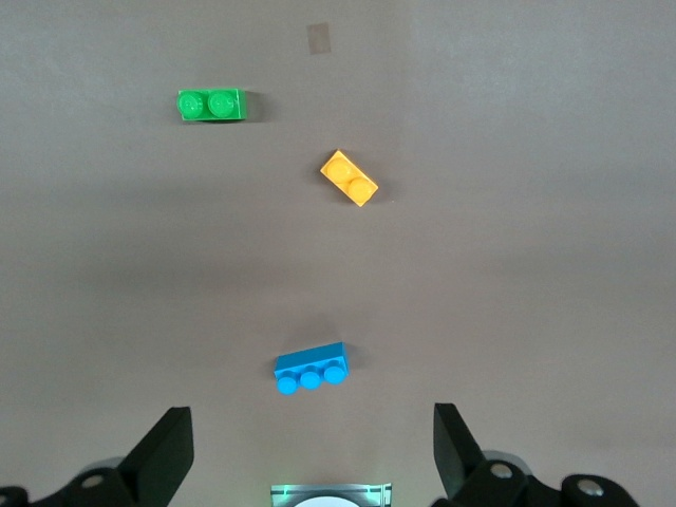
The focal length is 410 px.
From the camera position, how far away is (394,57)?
0.454 metres

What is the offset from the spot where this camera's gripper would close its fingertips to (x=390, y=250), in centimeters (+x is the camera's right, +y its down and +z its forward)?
(7.3, -7.2, 36.4)

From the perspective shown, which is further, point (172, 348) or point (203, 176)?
point (172, 348)

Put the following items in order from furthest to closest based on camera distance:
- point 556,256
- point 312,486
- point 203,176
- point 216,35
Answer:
point 312,486
point 556,256
point 203,176
point 216,35

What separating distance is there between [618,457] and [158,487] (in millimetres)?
767

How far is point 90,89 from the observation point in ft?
1.502

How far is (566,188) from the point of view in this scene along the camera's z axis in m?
0.506

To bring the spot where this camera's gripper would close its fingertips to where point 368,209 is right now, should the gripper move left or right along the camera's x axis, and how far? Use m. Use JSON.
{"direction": "right", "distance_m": 0.044}

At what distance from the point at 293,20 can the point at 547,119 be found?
313mm

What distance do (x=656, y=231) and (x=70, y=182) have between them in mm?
741

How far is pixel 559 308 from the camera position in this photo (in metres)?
0.560

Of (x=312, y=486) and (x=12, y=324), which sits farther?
(x=312, y=486)

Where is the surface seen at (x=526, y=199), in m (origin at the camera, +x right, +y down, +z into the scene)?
(0.232, -0.074, 0.510)

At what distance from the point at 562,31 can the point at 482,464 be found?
50.2 centimetres

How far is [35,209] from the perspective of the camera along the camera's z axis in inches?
19.69

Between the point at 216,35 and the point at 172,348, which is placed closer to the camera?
the point at 216,35

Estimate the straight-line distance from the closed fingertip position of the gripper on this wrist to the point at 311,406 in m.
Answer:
0.468

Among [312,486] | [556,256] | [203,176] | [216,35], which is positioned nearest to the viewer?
[216,35]

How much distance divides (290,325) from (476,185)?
30.3 cm

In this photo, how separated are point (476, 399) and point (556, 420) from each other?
135 millimetres

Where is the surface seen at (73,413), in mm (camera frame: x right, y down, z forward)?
(-395, 230, 599)

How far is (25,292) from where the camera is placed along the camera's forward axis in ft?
1.753

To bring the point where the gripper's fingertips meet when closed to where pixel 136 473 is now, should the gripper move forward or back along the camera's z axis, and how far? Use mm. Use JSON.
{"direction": "back", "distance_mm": 51}

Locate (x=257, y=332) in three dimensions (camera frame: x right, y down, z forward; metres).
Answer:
(-0.115, 0.102, 0.562)

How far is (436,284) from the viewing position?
1.787 feet

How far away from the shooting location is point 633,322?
0.570 metres

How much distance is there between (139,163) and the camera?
48.6 cm
